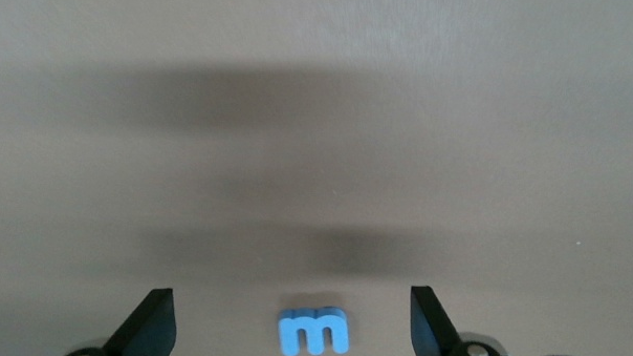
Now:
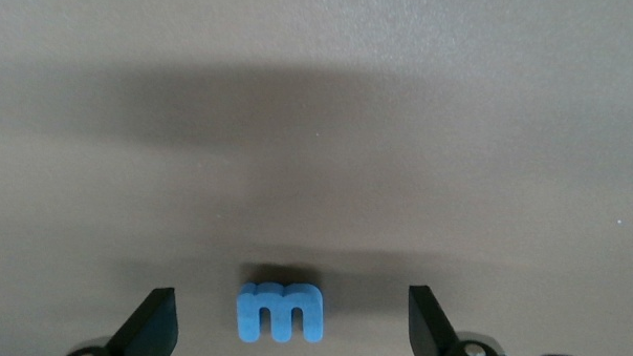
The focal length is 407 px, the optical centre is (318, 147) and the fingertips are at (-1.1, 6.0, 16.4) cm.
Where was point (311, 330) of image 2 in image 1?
[339, 344]
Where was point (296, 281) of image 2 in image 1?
[324, 306]
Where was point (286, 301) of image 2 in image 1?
[318, 322]
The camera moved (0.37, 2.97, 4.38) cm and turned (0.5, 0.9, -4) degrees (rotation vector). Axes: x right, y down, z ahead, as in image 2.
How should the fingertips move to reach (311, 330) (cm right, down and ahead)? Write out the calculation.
In image 1: (339, 344)
Lens distortion: small
Without the rotation = (339, 344) rotated by (-0.5, -0.9, 4) degrees = (319, 349)
Parallax in y = 349 - 330 = 19 px
Pixels from centre = 349 - 147 = 202 px
Depth = (focal length × move down - pixels from centre × move ahead) / parallax = (407 × 2.97 - 202 × 4.38) / 19 = (1208.79 - 884.76) / 19 = 324.03 / 19 = 17.1 cm
Right of the camera = (x - centre x) × depth / focal length = (311 - 318) × 17.1 / 407 = -0.3 cm
Down from the camera = (y - centre y) × depth / focal length = (330 - 147) × 17.1 / 407 = 7.7 cm
Offset = (right, down, depth) - fingertips = (-0.3, 7.7, 17.1) - (-1.1, 6.0, 16.4) = (0.8, 1.7, 0.7) cm
Between the fingers? no
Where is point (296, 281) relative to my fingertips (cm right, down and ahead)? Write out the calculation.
In image 1: (324, 306)
Lens distortion: small
Without the rotation = (324, 306) rotated by (-0.5, -0.9, 4) degrees = (306, 310)
Parallax in y = 310 - 281 = 29 px
Pixels from centre = 310 - 147 = 163 px
Depth = (focal length × move down - pixels from centre × move ahead) / parallax = (407 × 2.97 - 163 × 4.38) / 29 = (1208.79 - 713.94) / 29 = 494.85 / 29 = 17.1 cm
Right of the camera = (x - centre x) × depth / focal length = (296 - 318) × 17.1 / 407 = -0.9 cm
Down from the camera = (y - centre y) × depth / focal length = (281 - 147) × 17.1 / 407 = 5.6 cm
Offset = (right, down, depth) - fingertips = (-0.9, 5.6, 17.1) - (-1.1, 6.0, 16.4) = (0.2, -0.4, 0.7) cm
Between the fingers? maybe
